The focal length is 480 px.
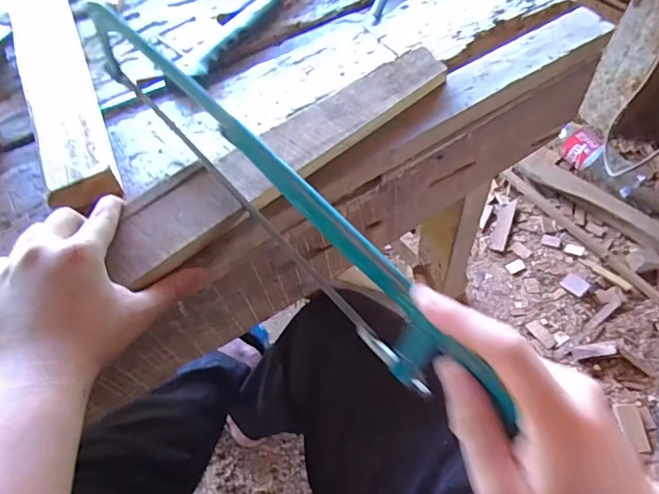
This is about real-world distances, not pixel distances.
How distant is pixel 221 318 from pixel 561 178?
1.15 metres

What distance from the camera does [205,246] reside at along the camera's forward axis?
1.202 ft

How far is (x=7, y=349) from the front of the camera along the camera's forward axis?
10.94 inches

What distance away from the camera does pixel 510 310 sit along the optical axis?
1.11 metres

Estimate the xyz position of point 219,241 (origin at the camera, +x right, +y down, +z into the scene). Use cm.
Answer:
(-8.7, -0.4, 37.5)

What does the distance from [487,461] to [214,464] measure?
2.731 feet

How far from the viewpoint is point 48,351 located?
0.27m

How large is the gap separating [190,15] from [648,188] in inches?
47.52

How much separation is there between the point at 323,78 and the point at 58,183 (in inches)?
10.60

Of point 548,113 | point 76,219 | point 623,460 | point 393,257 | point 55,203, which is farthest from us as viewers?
point 393,257

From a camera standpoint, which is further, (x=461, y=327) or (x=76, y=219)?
(x=76, y=219)

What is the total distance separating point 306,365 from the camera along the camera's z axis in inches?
19.64

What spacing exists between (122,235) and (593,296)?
3.567 feet

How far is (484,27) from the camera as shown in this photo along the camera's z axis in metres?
0.53

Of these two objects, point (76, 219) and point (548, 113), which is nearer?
point (76, 219)

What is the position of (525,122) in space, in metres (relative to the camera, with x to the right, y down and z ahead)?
(0.223, -0.142, 0.540)

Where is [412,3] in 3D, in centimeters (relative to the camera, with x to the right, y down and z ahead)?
(10.0, -29.3, 57.1)

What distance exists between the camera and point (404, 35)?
531mm

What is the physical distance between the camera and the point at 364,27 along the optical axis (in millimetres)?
545

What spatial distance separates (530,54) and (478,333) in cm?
38.4

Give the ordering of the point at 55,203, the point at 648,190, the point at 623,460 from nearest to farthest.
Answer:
the point at 623,460 → the point at 55,203 → the point at 648,190

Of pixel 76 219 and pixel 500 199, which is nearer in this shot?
pixel 76 219

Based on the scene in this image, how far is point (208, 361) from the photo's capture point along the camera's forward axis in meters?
0.76
